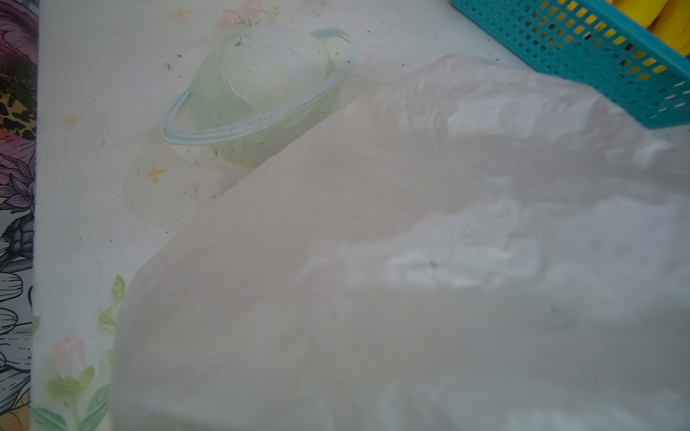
**Question:** More than 70 centimetres between the camera and the spot at pixel [49, 184]? Answer yes or no.
**Answer:** No

**Question:** Which one is deeper in the image, the spot at pixel [48, 323] or the spot at pixel [183, 29]? Tell me briefly.
**Answer:** The spot at pixel [183, 29] is the farther one.

**Question:** From where this photo was taken, how far away is the spot at pixel [269, 80] in cm? No need to be exact. Tell me briefly.
**Answer:** Its depth is about 33 centimetres.

**Question:** camera to the spot at pixel [130, 17] distance pls
Report lengths in cm. No need to be exact. Tell me briefly.
**Answer:** The spot at pixel [130, 17] sits about 35 centimetres away.

**Question:** In this image, is the spot at pixel [94, 154] over 80 centimetres away from the camera? Answer yes or no.
**Answer:** No

**Question:** how far away is the spot at pixel [269, 80] from the spot at pixel [94, 154]
Report lengths in cm. No need to be exact. Tell me briefly.
**Answer:** I'd say 25 centimetres.

